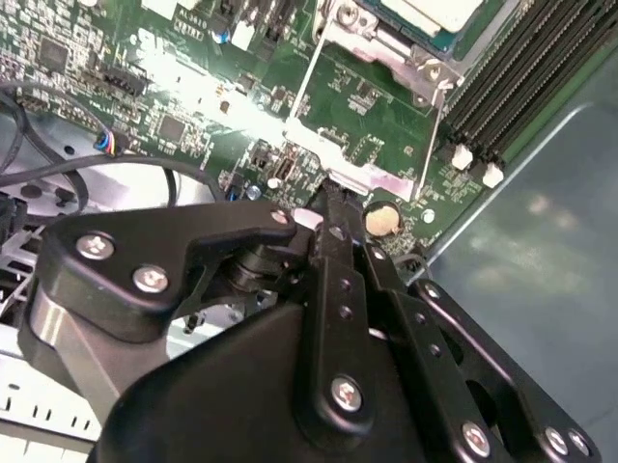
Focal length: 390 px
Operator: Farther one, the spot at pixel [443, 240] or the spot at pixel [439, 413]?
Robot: the spot at pixel [443, 240]
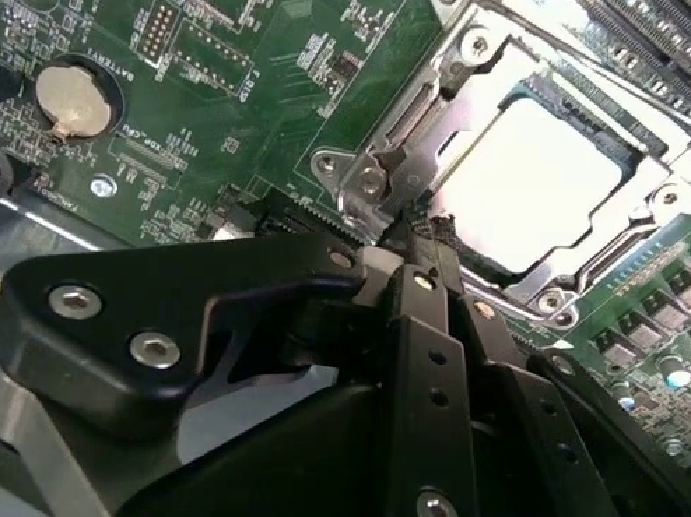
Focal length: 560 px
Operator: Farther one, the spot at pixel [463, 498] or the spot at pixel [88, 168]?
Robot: the spot at pixel [88, 168]
